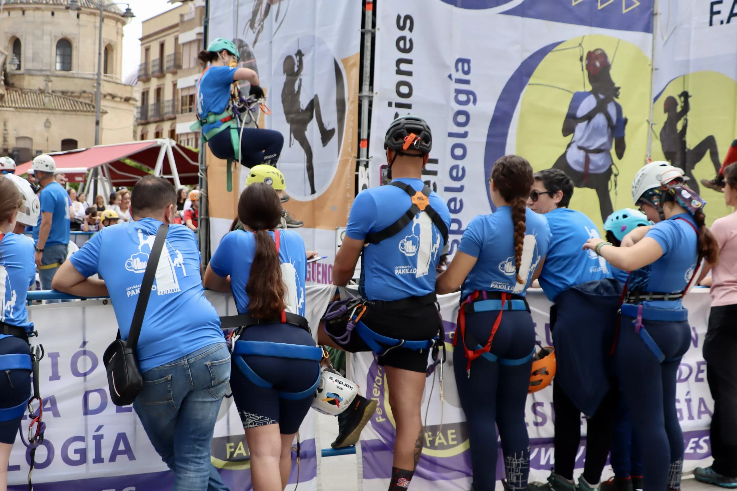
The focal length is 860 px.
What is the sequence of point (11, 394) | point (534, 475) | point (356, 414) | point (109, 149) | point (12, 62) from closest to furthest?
point (11, 394), point (356, 414), point (534, 475), point (109, 149), point (12, 62)

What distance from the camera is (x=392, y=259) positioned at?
14.7 feet

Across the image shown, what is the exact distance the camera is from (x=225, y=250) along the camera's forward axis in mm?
4154

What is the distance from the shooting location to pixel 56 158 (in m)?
33.5

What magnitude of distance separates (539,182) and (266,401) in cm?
224

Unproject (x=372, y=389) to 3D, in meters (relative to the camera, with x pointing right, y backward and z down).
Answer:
(0.02, -5.03, 0.84)

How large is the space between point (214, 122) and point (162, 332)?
11.8ft

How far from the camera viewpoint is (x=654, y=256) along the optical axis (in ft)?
15.1

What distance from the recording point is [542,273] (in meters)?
5.19

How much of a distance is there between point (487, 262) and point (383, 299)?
0.60 metres

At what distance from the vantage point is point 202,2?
6085 centimetres

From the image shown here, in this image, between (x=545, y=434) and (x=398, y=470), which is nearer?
(x=398, y=470)

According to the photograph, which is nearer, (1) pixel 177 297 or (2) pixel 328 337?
(1) pixel 177 297

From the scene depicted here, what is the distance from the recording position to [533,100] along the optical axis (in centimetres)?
833

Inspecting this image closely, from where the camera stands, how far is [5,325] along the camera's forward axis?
3636 millimetres

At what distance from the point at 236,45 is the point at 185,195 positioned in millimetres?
13528

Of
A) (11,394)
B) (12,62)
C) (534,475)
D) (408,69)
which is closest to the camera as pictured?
(11,394)

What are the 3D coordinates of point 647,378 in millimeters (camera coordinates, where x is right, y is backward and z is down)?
(1517, -4800, 729)

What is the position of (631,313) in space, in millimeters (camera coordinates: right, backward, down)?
(1447, -4867, 375)

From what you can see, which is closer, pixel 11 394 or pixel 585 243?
pixel 11 394

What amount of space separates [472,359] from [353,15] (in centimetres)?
372

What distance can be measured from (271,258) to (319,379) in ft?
2.31

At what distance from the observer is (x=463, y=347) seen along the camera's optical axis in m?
4.79
